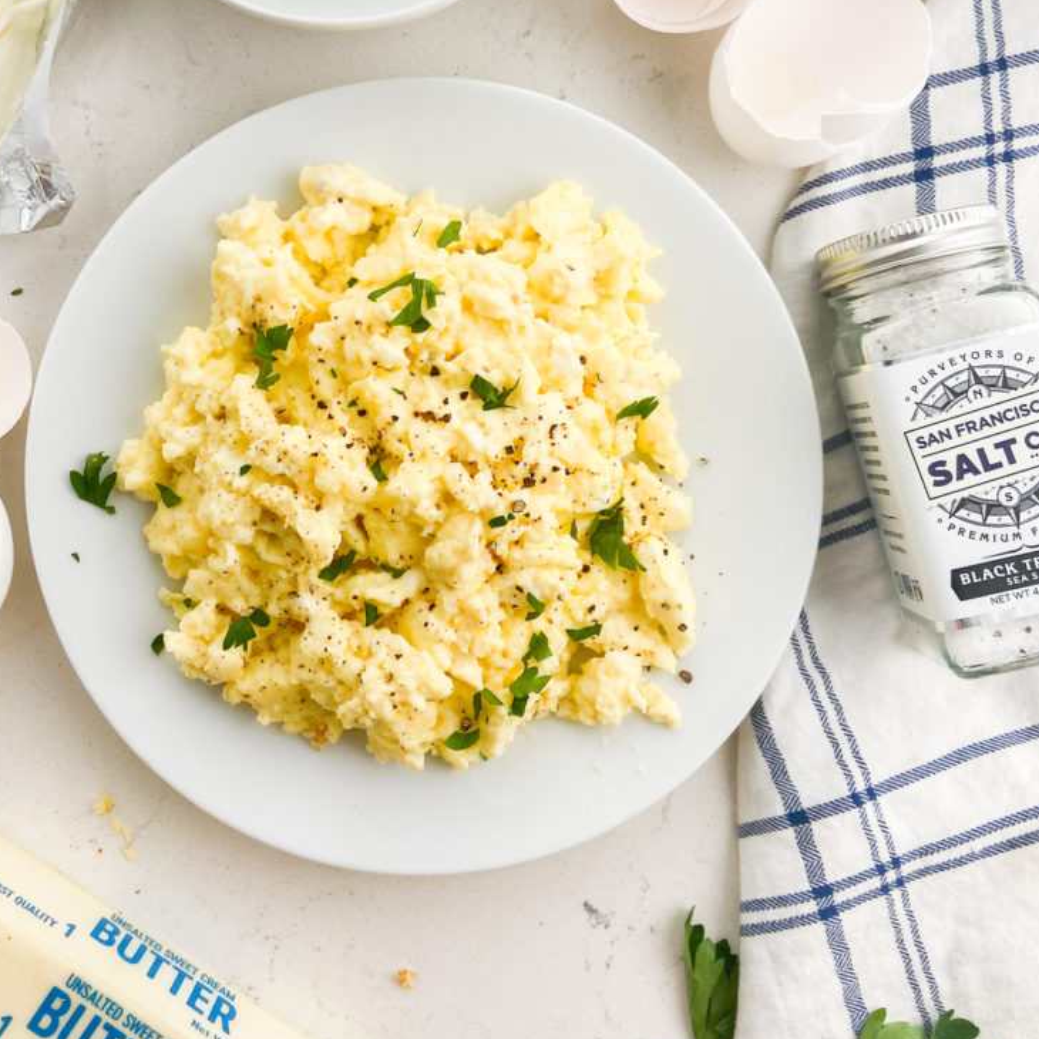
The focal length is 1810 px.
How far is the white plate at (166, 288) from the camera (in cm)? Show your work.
Opposite edges: (24, 473), (821, 473)
Real size: about 20.3 cm
Size in pixels = 821 - 24 = 797 px
Depth = focal length * real size / size in pixels = 1810 * 20.3 / 797 = 46.1 cm
